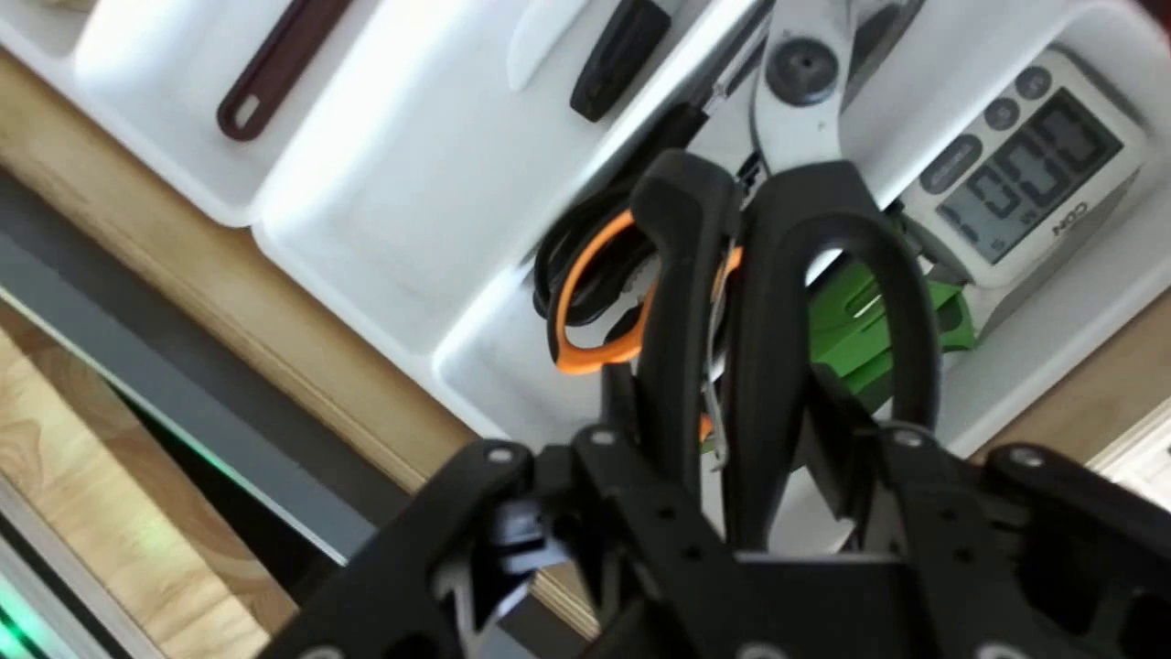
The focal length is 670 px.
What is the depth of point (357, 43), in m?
0.252
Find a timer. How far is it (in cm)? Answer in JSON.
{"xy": [1034, 156], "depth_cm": 26.3}
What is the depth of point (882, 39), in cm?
26.5
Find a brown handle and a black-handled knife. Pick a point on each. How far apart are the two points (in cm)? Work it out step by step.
Brown handle: pixel (278, 69), depth ≈ 29.2 cm
Black-handled knife: pixel (623, 59), depth ≈ 27.0 cm
Difference in the image plane ≈ 14.9 cm
Depth difference = 29.2 - 27.0 = 2.2 cm
Distance = √(difference in the image plane² + depth difference²) = √(14.9² + 2.2²) = 15.1 cm
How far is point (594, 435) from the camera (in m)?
0.126
